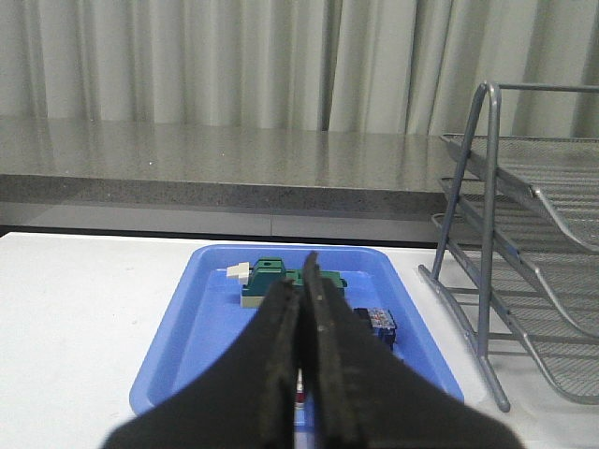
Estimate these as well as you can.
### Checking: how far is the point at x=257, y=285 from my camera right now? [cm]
Estimated at 52.5 centimeters.

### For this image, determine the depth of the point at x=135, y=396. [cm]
Approximately 35.4 centimeters.

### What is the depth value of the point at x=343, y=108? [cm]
About 128.8 centimeters.

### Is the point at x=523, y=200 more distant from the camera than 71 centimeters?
nope

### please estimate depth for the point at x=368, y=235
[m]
Close to 0.741 meters.

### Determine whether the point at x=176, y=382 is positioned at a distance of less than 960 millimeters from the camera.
yep

